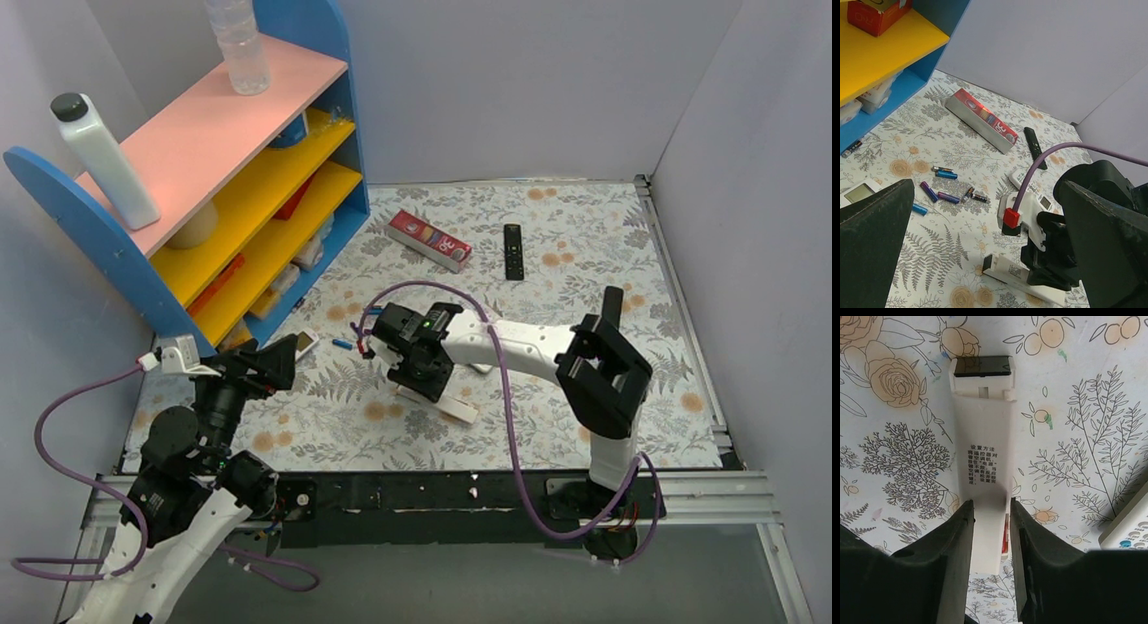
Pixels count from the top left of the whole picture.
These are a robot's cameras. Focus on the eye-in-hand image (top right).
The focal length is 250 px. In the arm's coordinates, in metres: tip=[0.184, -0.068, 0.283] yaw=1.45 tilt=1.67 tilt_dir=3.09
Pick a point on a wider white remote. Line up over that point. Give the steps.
Wider white remote: at (853, 192)
Going straight down, the gripper lands at: (863, 303)
Gap right in the image: about -0.066 m
Gap up in the image: about 0.126 m
Image right, in the arm's axes = (cos(yaw), sin(yaw)) = (cos(1.45), sin(1.45)) = (0.121, 0.993)
Image up, in the arm's axes = (-sin(yaw), cos(yaw)) = (-0.993, 0.121)
Move = gap right * image right + gap up * image up = -0.066 * (0.121, 0.993) + 0.126 * (-0.993, 0.121) = (-0.133, -0.050) m
New position = tip + move = (0.184, -0.068) + (-0.133, -0.050) = (0.051, -0.118) m
Distance to move = sqrt((-0.133)^2 + (-0.050)^2) = 0.142 m
Lined up already (within 0.02 m)? 0.142 >= 0.02, so no
